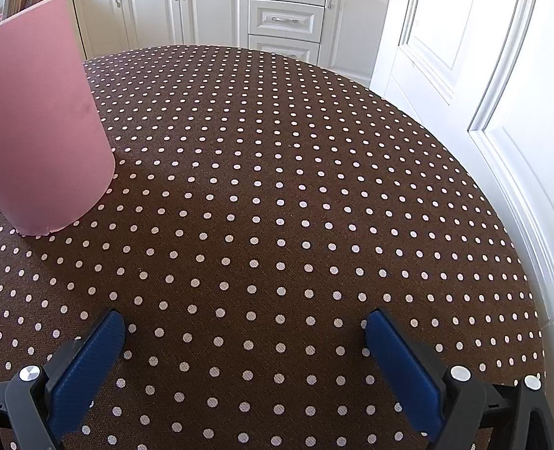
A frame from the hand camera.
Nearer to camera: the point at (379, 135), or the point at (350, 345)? the point at (350, 345)
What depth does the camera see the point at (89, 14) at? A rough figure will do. 50 inches
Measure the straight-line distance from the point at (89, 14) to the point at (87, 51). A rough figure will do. 12 inches
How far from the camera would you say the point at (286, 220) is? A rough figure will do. 6 inches
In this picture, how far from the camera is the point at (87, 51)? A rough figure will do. 59 inches
